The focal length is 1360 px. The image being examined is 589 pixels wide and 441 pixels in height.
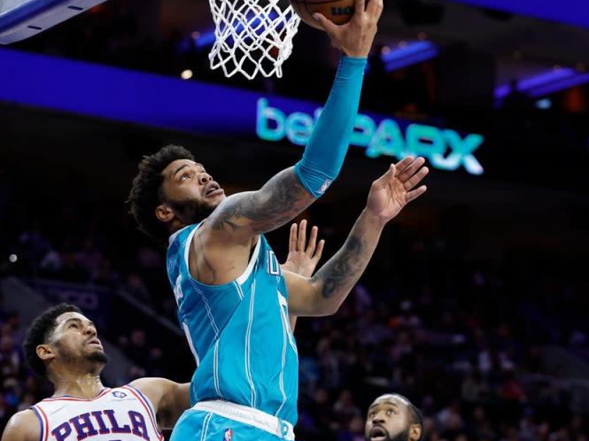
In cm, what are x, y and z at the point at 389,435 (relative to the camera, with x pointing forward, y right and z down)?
(626, 44, 99)

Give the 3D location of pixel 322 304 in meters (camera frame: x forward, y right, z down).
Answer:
(4.97, 0.10, 0.31)

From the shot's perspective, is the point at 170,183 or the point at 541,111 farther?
the point at 541,111

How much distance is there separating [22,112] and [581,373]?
954cm

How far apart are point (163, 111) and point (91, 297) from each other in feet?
10.6

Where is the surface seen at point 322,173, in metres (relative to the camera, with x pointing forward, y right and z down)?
(4.12, 0.09, -0.14)

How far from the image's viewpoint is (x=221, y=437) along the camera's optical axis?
14.4 ft

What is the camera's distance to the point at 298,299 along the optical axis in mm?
4972

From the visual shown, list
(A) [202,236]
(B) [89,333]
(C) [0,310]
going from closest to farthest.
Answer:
(A) [202,236] → (B) [89,333] → (C) [0,310]

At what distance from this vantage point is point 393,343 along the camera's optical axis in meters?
18.6

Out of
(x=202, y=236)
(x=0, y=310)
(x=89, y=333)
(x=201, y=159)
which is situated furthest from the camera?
(x=201, y=159)

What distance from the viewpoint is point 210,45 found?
22.1 meters

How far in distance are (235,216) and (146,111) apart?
1461 cm

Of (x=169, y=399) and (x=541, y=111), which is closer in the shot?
(x=169, y=399)

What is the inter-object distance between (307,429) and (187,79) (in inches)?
257

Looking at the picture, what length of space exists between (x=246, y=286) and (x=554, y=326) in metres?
18.7

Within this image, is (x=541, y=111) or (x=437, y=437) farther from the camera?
(x=541, y=111)

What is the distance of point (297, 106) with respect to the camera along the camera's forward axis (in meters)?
19.6

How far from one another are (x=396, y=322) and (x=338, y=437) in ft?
16.2

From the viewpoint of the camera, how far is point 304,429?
14.4m

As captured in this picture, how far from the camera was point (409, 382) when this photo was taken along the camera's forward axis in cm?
1724

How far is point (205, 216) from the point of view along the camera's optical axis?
15.5ft

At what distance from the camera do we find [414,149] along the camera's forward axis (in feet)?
67.1
